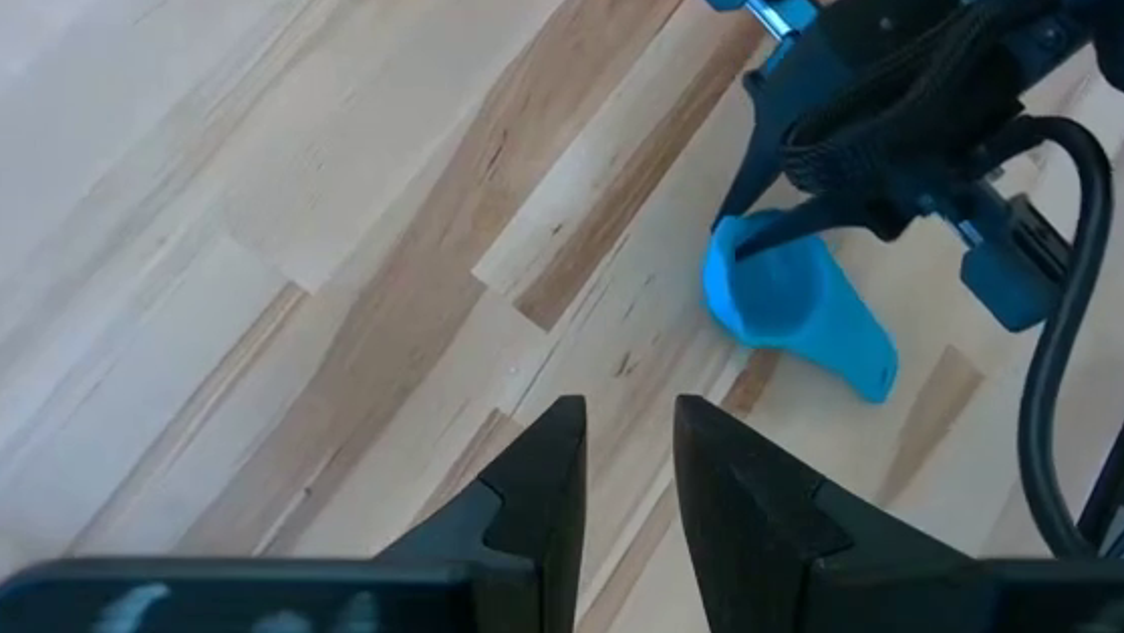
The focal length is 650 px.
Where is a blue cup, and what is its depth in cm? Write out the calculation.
Location: (782, 297)
Edge pixels: (785, 349), (828, 253)
Span in pixels = √((828 - 785)² + (349 - 253)²) = 105 px
True span ≈ 5.0 cm
Depth = focal length × true span / span in pixels = 650 × 5.0 / 105 = 31.0 cm
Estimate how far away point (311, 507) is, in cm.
26.3
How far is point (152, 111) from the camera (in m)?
0.256
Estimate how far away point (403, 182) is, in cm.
28.2
